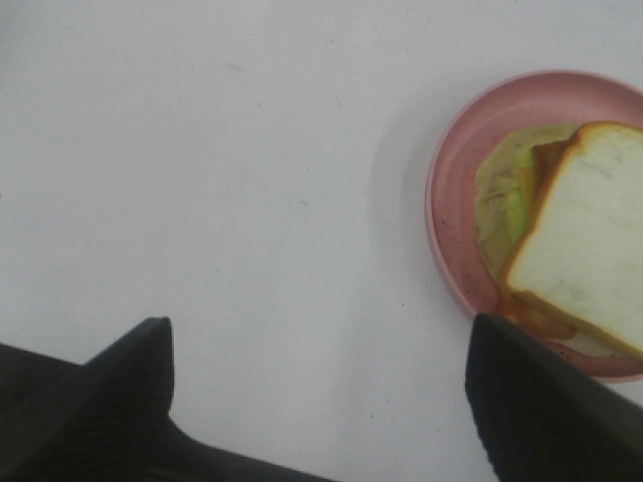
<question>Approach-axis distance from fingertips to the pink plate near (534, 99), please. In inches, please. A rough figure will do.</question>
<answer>11</answer>
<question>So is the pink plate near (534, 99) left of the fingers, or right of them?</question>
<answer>right</answer>
